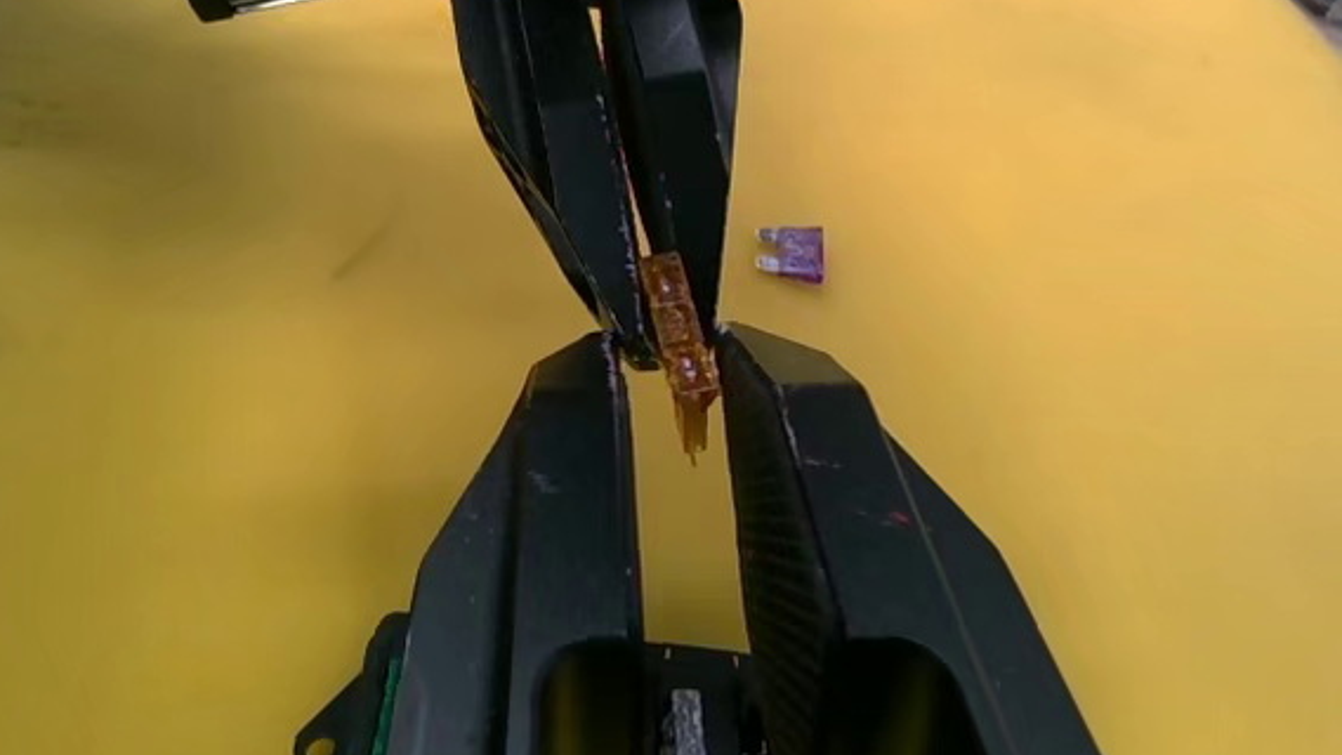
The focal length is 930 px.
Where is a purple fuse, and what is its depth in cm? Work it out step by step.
Pixel: (791, 260)
Edge pixels: (760, 254), (824, 254)
Apparent span = 824 − 760 = 64 px
Physical span ≈ 1.7 cm
Distance from the camera = focal length × physical span ÷ apparent span = 930 × 1.7 ÷ 64 = 24.7 cm
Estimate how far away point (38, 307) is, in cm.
21.1
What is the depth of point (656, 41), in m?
0.11
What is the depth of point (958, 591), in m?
0.06
